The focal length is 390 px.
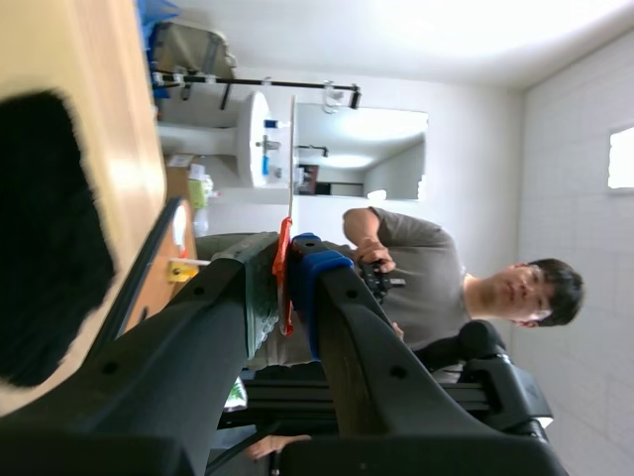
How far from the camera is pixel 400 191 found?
2.709 m

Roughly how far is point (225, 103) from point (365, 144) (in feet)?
3.253

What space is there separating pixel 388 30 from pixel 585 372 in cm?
202.7

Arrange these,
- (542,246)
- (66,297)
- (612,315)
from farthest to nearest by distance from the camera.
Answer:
(542,246) → (612,315) → (66,297)

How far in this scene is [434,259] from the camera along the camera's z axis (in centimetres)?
101.3

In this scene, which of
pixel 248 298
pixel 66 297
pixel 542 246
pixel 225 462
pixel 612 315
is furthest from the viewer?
pixel 542 246

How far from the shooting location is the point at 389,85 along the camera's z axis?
2.520m

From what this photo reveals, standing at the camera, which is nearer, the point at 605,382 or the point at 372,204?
the point at 605,382

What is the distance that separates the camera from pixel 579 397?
2.021 metres

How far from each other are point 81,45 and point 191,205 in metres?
1.803

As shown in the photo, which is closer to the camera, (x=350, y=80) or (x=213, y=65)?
(x=213, y=65)

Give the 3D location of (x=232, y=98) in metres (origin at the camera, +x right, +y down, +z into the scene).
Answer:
(-0.553, -0.834, 2.350)

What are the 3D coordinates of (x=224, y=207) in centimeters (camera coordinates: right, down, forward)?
(-59.1, -16.7, 232.1)

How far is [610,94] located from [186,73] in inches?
88.81

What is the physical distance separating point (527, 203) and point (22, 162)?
9.103 ft

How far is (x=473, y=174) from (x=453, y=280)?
177.3 centimetres

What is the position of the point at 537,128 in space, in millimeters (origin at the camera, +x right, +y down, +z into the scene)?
(1358, -679, 2428)

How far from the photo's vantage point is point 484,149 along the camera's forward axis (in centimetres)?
256.8

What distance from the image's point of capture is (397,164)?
2.728m

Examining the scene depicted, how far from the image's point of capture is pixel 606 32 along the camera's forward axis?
1837 millimetres

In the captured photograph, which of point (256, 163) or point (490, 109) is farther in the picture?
point (490, 109)

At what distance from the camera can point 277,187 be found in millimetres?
2279

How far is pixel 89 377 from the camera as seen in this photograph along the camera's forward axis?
0.057 meters
